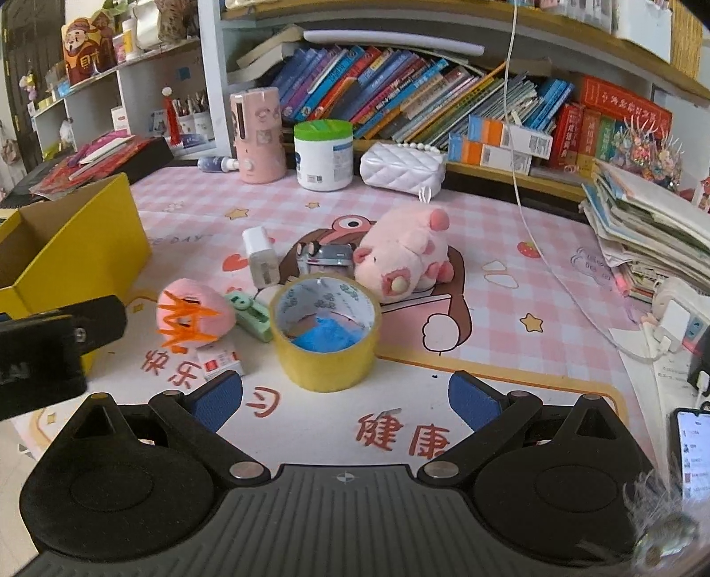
Can you tell if the orange clip at (193, 317) is closer to the camera than the pink plush pig at (405, 257)? (yes/no)
Answer:
Yes
Can you tell if the yellow tape roll at (326, 330) is closer to the camera than the surface at (548, 201)? (yes/no)
Answer:
Yes
Can you tell if the surface at (266, 227) is closer to the camera than the small toy car at (330, 260)? (yes/no)
Answer:
No
Can you tell if the surface at (443, 161) is closer to the camera than the surface at (124, 370)? (yes/no)
Answer:
No
Can you tell if the surface at (551, 468) is closer to the camera than the surface at (464, 430)? (yes/no)
Answer:
Yes
What's the range from the camera to the surface at (375, 333)?
Answer:
Looks like 236 mm.
